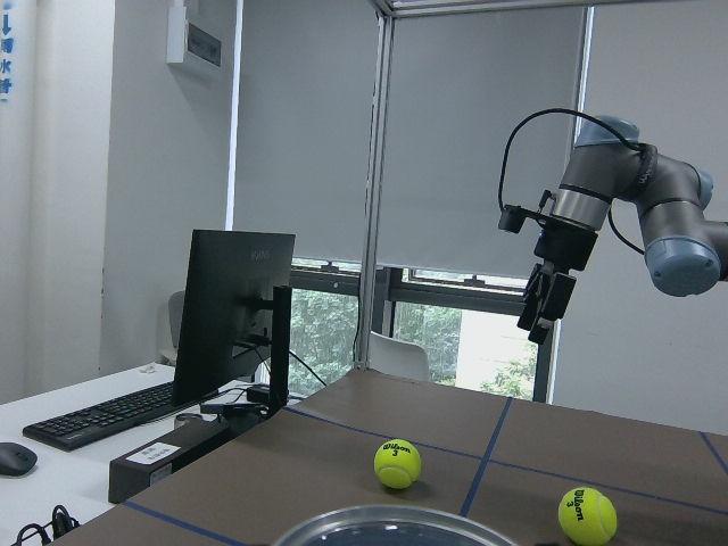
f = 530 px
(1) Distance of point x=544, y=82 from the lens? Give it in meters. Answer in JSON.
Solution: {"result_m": 2.32}
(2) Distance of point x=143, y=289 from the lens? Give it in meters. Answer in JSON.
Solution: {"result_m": 2.36}
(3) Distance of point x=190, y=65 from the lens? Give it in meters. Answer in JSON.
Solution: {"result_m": 2.41}
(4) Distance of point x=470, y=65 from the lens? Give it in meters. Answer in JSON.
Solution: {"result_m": 2.42}
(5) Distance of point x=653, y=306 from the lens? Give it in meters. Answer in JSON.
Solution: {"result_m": 2.18}
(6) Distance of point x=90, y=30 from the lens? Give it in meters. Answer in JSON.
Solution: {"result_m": 2.10}
